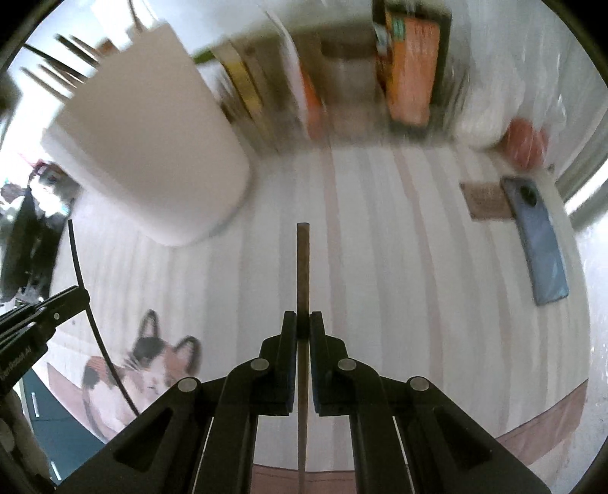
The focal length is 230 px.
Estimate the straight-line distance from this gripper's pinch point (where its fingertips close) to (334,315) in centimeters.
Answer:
5.7

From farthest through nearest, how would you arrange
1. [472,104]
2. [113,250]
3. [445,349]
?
[113,250], [472,104], [445,349]

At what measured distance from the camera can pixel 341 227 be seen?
20.0cm

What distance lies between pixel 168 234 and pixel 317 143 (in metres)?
0.185

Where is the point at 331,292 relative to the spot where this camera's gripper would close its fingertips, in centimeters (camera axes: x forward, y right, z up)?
(5.7, 2.1, 1.0)

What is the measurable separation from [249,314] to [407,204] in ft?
0.563

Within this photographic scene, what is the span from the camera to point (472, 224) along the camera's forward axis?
0.181 m

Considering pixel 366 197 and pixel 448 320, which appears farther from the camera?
pixel 366 197

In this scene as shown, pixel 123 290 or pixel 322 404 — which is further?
pixel 123 290

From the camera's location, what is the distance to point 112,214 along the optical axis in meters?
0.271

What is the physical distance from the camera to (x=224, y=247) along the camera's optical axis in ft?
0.701

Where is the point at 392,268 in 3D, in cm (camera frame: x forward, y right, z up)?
(18.3, 7.3, -0.8)

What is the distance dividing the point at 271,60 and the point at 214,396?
0.247 metres

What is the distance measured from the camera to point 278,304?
7.50 inches

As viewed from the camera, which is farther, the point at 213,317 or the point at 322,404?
the point at 213,317

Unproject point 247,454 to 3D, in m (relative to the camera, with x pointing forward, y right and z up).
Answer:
(0.041, -0.014, -0.048)

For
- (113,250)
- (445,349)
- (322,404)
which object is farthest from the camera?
(113,250)

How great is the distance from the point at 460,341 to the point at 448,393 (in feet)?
0.152

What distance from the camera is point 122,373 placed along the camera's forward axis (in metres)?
0.193

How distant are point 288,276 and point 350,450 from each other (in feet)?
0.532

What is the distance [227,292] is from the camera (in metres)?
0.200

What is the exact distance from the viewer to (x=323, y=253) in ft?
0.643

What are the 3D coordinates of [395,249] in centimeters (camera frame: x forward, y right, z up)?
(18.7, 7.7, 0.8)

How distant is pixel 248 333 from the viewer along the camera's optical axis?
0.186 m

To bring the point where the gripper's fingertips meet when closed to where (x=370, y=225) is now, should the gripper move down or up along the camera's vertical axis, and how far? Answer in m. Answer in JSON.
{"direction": "up", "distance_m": 0.066}

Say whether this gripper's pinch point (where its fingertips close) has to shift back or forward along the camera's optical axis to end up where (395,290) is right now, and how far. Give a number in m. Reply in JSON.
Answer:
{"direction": "forward", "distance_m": 0.049}

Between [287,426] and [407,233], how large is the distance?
0.640 ft
